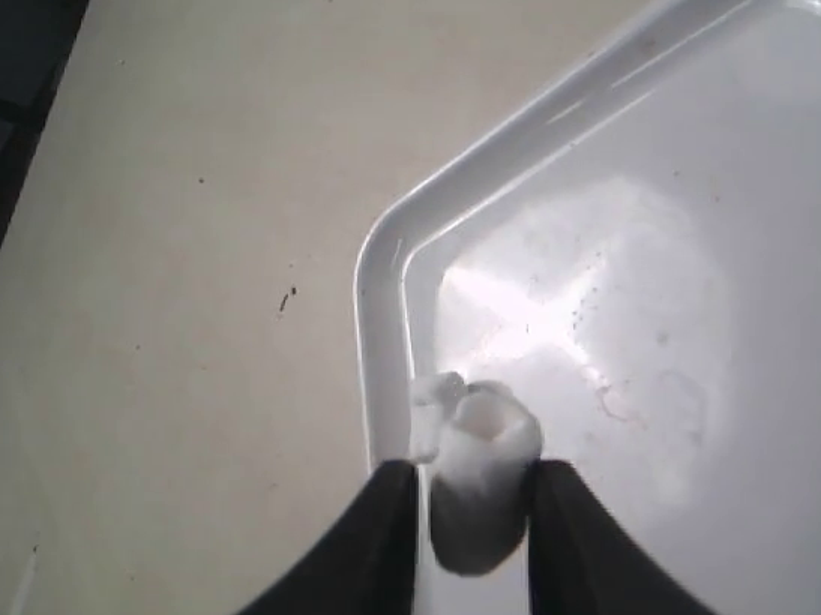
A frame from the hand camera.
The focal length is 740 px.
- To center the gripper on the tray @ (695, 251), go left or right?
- Right.
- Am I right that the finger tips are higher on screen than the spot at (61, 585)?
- Yes.
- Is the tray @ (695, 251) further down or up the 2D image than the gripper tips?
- Up.
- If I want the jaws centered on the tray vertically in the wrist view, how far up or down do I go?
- Up by 2.3 cm.
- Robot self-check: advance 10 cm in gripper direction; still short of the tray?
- No.
